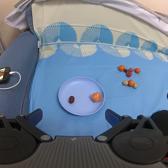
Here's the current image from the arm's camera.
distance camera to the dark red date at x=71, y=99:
39.3 centimetres
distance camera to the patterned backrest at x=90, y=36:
68.3 centimetres
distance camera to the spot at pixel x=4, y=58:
33.6 centimetres
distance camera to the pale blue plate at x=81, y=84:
46.7 centimetres
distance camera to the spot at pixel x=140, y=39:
74.2 centimetres
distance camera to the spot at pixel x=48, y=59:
59.5 centimetres
